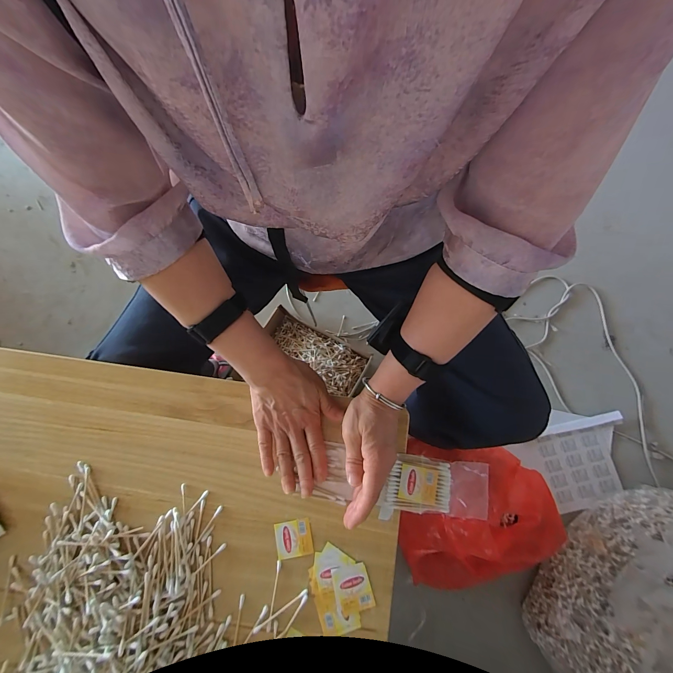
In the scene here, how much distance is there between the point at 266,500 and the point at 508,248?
0.381 meters

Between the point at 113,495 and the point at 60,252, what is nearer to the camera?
the point at 113,495

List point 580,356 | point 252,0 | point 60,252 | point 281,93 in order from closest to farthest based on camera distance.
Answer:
point 252,0 → point 281,93 → point 580,356 → point 60,252

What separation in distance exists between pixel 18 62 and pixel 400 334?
337mm

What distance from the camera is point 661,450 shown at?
33.33 inches

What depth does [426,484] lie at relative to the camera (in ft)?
1.216

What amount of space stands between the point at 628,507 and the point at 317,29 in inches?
41.84

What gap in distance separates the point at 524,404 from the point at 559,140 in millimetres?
388

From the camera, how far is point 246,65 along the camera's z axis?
161 millimetres

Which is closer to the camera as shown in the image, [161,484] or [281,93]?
[281,93]

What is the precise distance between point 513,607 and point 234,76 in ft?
3.704

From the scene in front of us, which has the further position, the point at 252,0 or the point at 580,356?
the point at 580,356

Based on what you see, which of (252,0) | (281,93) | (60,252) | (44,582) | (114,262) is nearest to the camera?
(252,0)

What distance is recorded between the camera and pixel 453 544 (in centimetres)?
66.0

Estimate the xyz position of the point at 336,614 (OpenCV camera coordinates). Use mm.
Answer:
(0, 322, 353)

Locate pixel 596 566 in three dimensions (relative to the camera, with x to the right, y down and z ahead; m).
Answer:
(0.599, 0.531, 0.704)

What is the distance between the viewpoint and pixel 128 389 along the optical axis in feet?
1.371

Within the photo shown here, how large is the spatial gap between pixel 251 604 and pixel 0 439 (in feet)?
1.319

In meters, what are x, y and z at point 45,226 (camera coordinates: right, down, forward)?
(-0.972, -0.368, 1.019)

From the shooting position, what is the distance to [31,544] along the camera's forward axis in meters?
0.382

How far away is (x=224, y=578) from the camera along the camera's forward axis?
0.365 m

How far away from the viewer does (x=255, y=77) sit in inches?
6.45

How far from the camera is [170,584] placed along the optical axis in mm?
353
